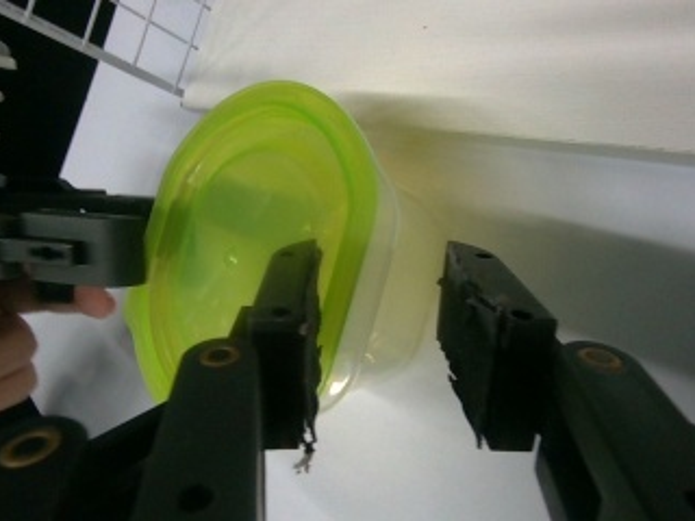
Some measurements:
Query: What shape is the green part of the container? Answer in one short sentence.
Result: It is a rectangle with rounded corners.
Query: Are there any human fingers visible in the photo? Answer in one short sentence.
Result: Yes, some fingers can be seen at the left edge.
Query: What's the depth to the lid near (244, 205)? Answer in a sentence.
Result: The camera sees the lid near (244, 205) at a depth of 14.1 cm.
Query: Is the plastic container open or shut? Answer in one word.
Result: Shut
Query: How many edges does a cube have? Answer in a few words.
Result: Twelve edges
